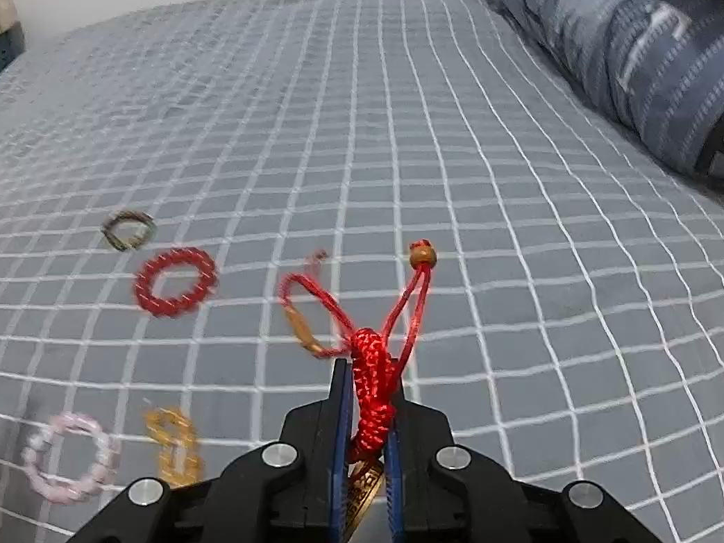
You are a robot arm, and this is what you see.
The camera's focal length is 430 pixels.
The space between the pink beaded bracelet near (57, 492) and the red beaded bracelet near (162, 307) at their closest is 0.096 meters.
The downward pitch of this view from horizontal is 45°.
